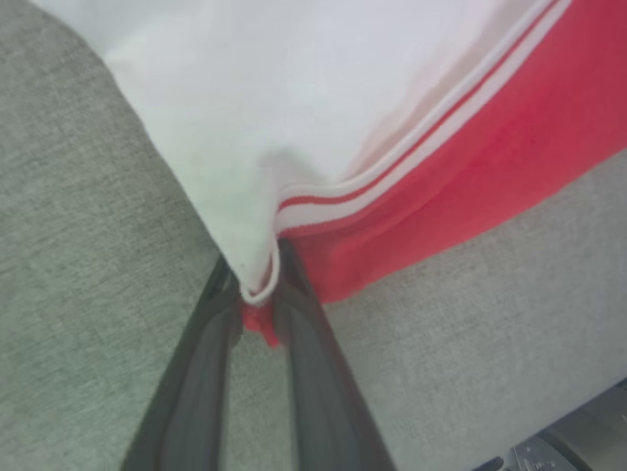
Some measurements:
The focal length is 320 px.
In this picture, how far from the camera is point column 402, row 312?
Around 11.3 centimeters.
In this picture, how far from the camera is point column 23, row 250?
Around 7.7 centimeters.
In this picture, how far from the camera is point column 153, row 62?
Around 7.1 centimeters.
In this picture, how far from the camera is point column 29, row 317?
Around 8.1 centimeters.
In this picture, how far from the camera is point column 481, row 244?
Around 11.3 centimeters.
